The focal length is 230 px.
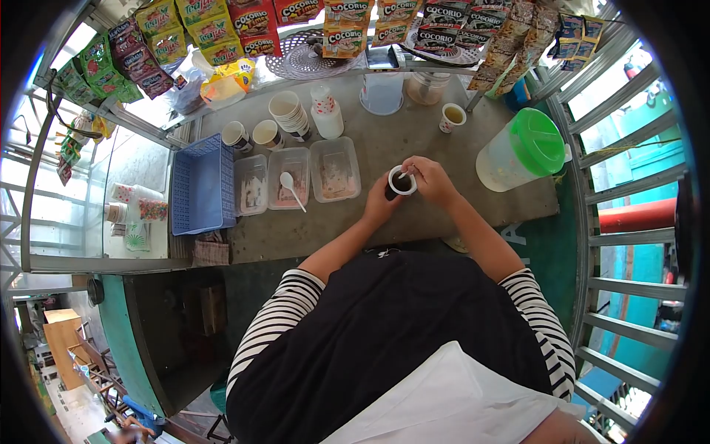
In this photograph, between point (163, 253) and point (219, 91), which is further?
point (163, 253)

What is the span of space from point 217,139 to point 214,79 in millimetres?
239

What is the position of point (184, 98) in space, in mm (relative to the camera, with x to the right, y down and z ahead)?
(-449, -361, 433)

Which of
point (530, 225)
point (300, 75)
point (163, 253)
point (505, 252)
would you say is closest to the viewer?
point (505, 252)

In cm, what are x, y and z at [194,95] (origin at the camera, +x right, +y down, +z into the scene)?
(-41.6, -36.6, 43.8)

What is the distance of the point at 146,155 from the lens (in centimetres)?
58.0

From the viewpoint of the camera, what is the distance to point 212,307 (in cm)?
130.5

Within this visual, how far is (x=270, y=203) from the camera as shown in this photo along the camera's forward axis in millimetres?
596

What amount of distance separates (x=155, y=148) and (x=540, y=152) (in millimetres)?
1141

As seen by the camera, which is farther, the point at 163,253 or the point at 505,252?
the point at 163,253

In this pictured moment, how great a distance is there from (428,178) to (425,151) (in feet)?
0.770

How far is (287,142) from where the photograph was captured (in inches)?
24.83

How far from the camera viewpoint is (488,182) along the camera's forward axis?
54.1cm

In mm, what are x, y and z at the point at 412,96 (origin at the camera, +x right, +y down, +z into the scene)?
(206, -409, 598)

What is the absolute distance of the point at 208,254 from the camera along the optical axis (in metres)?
0.592

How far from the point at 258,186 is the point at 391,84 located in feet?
1.556

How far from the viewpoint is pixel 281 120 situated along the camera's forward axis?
1.552 feet

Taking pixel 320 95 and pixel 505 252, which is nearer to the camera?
pixel 505 252

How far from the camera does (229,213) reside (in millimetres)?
574

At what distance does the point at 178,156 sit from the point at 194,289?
40.63 inches

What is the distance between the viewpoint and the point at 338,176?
0.604m

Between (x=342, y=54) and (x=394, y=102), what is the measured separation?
1.026ft

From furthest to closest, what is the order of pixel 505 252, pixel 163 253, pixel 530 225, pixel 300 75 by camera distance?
1. pixel 530 225
2. pixel 163 253
3. pixel 300 75
4. pixel 505 252
